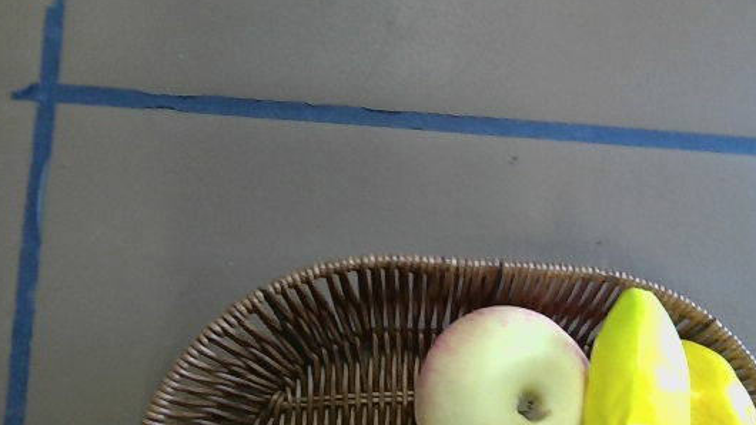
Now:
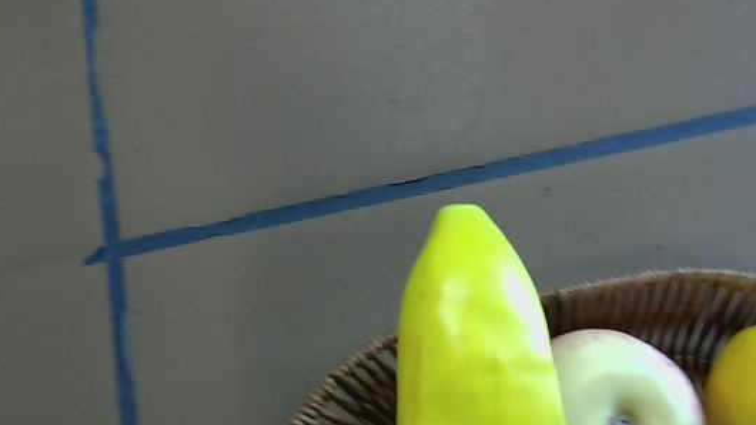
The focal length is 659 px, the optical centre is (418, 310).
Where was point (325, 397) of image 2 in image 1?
[250, 309]
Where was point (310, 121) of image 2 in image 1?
[295, 16]
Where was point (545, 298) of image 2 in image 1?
[489, 268]
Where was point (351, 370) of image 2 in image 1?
[283, 288]
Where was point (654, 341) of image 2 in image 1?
[570, 328]
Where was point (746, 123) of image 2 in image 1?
[710, 149]
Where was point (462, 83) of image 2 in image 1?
[460, 26]
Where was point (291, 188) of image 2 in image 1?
[259, 82]
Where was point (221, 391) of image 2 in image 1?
[137, 272]
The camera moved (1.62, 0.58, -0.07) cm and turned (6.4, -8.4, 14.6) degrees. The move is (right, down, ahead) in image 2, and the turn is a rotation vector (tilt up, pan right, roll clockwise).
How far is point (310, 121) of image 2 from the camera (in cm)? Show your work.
Same point in image 1: (295, 16)
Lens distortion: small
With the camera's turn undone = (295, 16) rotated by (-6.4, 8.4, -14.6) degrees = (338, 131)
Shift in x = 338 - 310 = 28 px
Pixels from centre = 338 - 418 = -80 px
Depth = (focal length * move right - pixels from centre * move ahead) / shift = (659 * 1.62 - (-80) * (-0.07)) / 28 = (1067.58 - 5.6) / 28 = 1061.98 / 28 = 37.9 cm
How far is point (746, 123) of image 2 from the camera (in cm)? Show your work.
Same point in image 1: (710, 149)
Lens distortion: small
With the camera's turn undone = (710, 149) rotated by (-6.4, 8.4, -14.6) degrees = (778, 132)
Shift in x = 778 - 746 = 32 px
Pixels from centre = 778 - 418 = 360 px
Depth = (focal length * move right - pixels from centre * move ahead) / shift = (659 * 1.62 - 360 * (-0.07)) / 32 = (1067.58 - (-25.2)) / 32 = 1092.78 / 32 = 34.1 cm
